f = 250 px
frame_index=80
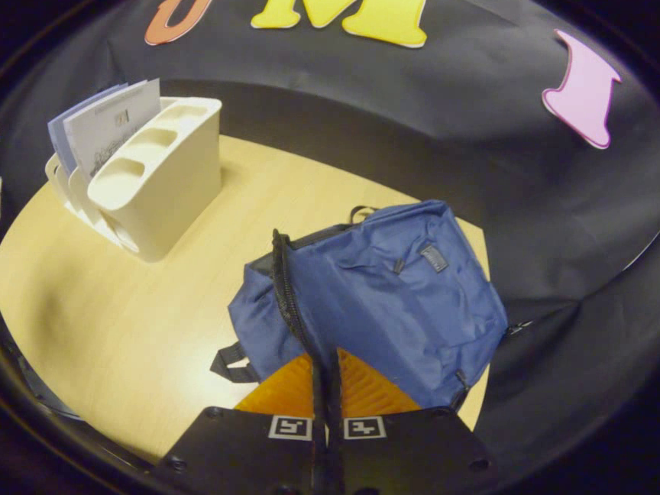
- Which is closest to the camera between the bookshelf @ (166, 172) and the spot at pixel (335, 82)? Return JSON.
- {"result": "bookshelf @ (166, 172)"}
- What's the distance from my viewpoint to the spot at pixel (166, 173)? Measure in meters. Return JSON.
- {"result_m": 0.255}
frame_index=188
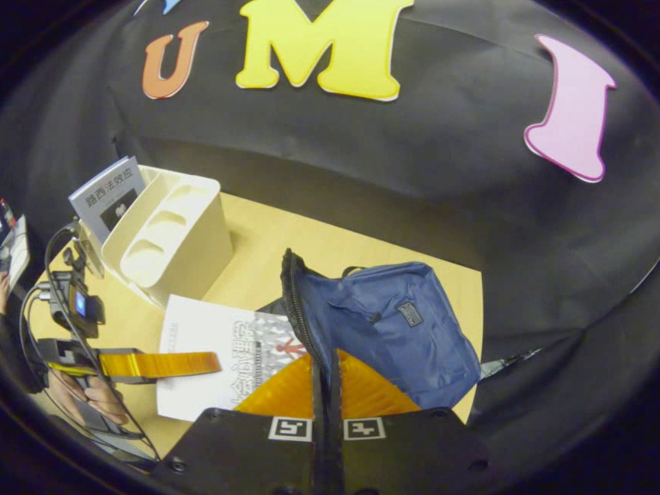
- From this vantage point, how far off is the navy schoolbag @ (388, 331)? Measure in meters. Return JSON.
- {"result_m": 0.346}
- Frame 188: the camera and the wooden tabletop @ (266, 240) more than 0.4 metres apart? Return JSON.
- {"result": true}
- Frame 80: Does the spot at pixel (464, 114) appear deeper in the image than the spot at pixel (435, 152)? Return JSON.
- {"result": false}
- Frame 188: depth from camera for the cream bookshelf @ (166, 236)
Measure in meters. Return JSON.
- {"result_m": 0.359}
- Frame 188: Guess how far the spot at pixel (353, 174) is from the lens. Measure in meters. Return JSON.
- {"result_m": 0.472}
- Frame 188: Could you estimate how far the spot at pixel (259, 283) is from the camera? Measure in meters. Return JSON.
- {"result_m": 0.480}
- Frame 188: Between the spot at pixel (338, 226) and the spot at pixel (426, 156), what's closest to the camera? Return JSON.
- {"result": "spot at pixel (426, 156)"}
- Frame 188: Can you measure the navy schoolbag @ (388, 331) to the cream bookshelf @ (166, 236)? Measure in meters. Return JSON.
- {"result_m": 0.398}
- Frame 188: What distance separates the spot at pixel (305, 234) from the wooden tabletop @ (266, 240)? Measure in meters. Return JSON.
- {"result_m": 0.093}
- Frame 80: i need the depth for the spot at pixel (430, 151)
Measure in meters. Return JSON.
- {"result_m": 0.413}
